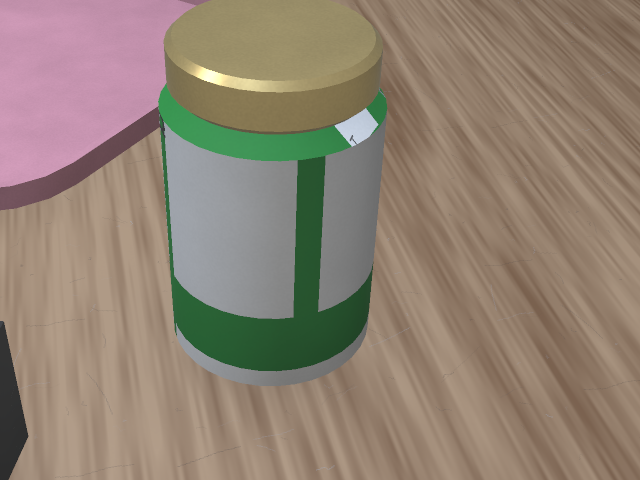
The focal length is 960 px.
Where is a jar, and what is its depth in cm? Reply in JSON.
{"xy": [272, 184], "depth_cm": 24.5}
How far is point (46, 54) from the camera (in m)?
0.46
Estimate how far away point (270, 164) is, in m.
0.24
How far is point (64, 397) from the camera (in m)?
0.29
